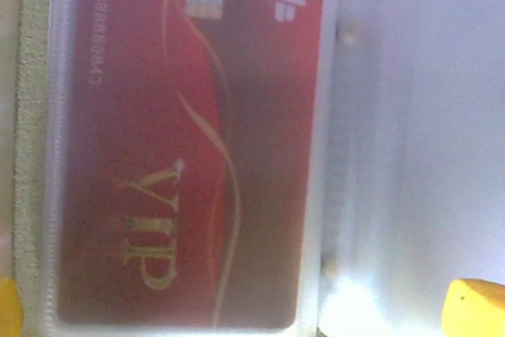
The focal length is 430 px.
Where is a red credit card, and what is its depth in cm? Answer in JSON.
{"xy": [198, 35], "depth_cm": 9.5}
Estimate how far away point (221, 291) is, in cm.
9.9
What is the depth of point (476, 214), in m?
0.11
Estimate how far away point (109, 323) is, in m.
0.10
